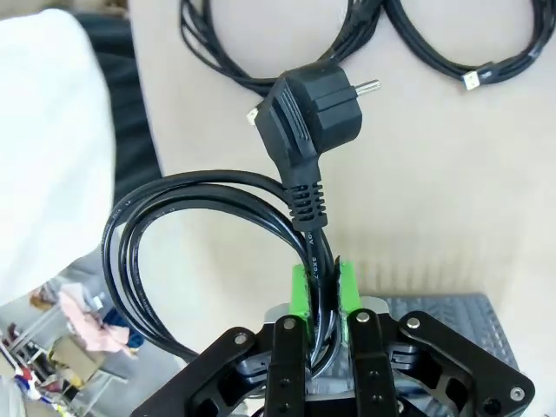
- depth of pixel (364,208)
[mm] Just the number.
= 294
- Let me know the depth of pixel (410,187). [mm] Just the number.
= 273
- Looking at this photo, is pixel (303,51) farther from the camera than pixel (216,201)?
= Yes.
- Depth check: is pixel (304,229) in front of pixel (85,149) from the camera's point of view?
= Yes.
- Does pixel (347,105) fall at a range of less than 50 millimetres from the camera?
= No.
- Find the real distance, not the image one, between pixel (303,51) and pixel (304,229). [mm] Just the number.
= 185
